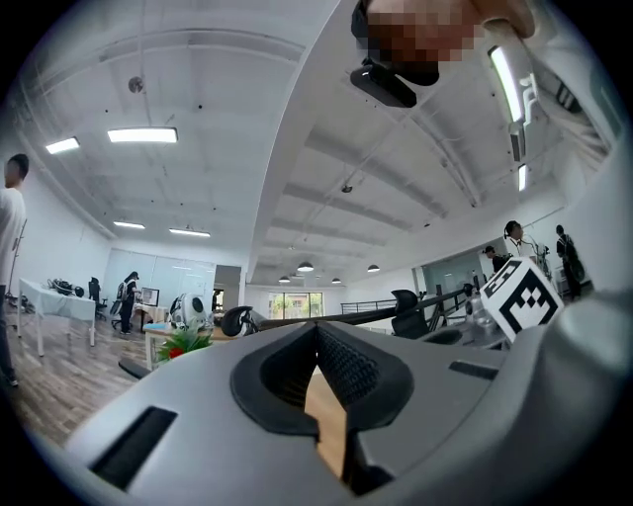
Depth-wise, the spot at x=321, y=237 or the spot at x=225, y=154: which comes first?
spot at x=225, y=154
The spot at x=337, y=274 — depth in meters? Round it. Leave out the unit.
7.1
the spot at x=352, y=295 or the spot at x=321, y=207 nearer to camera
spot at x=321, y=207
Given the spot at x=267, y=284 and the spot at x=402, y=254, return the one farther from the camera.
spot at x=267, y=284
